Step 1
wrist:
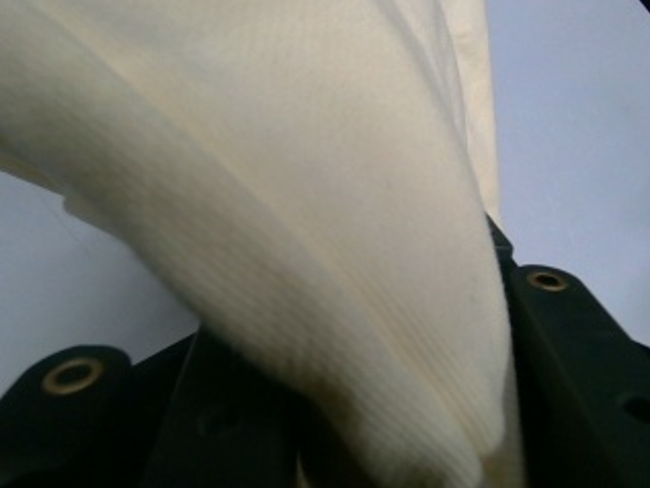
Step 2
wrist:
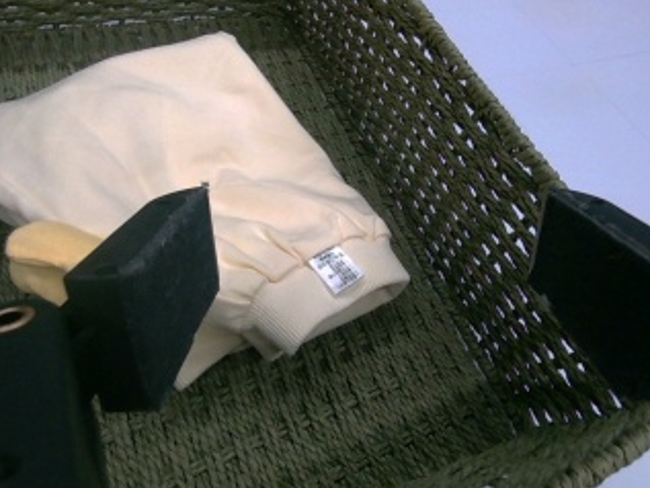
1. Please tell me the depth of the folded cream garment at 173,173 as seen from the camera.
8.8 inches
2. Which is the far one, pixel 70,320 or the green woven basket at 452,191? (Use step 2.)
the green woven basket at 452,191
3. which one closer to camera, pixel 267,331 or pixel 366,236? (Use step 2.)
pixel 267,331
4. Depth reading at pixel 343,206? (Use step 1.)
2.4 inches
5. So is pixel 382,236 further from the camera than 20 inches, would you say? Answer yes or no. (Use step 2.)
no
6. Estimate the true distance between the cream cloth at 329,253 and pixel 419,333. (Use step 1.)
0.7 inches
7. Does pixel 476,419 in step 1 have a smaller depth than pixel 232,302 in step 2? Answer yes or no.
yes
